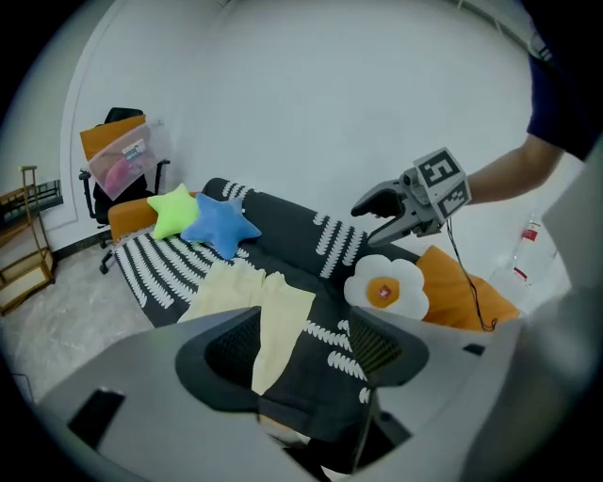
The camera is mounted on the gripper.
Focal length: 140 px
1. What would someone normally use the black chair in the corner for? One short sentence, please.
It is normally used for sitting on, for example at a desk.
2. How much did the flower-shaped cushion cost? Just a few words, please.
Can't tell from the photo.
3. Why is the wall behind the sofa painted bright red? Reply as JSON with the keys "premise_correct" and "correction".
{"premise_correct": false, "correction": "The wall behind the sofa is white, not bright red."}
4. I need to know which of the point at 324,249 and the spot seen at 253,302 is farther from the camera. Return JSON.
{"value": "point at 324,249"}
